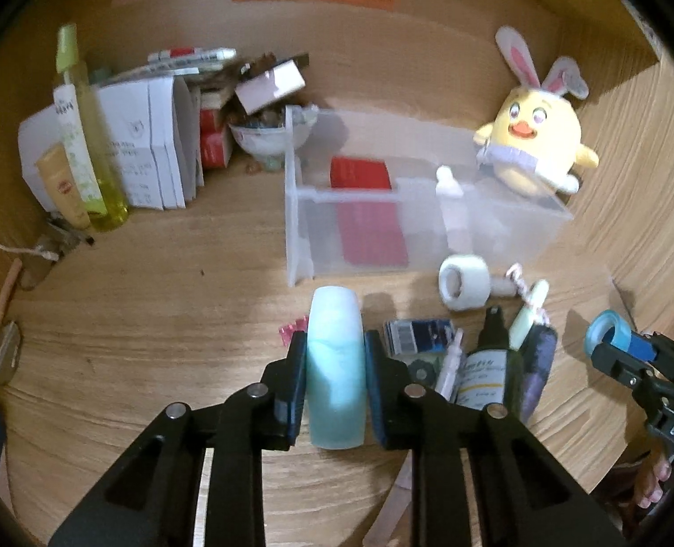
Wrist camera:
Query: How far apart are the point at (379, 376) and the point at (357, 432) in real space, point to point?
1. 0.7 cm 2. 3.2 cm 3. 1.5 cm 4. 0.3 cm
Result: 2
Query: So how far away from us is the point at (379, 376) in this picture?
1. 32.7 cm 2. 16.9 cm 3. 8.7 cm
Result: 3
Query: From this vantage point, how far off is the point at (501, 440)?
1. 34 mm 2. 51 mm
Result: 2
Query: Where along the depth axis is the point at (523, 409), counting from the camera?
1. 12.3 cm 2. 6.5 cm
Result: 1
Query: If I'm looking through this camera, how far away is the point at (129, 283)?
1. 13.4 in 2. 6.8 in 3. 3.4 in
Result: 2
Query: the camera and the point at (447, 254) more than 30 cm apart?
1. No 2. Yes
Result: 1
